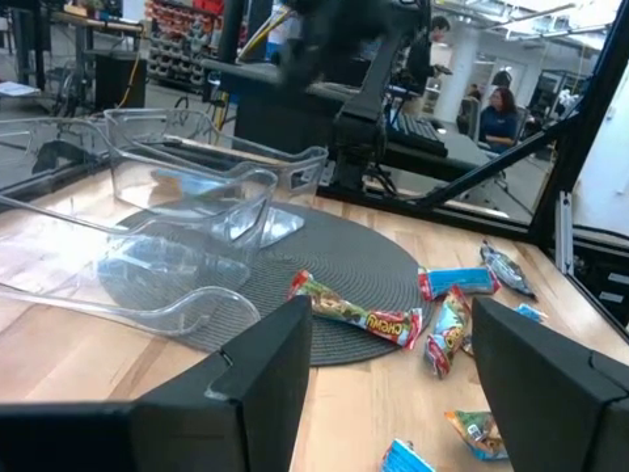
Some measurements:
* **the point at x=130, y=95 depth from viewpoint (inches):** 119.5
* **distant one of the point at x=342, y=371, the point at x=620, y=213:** point at x=620, y=213
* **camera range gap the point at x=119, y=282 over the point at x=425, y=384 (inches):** 1.7
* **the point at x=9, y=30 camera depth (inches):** 123.6
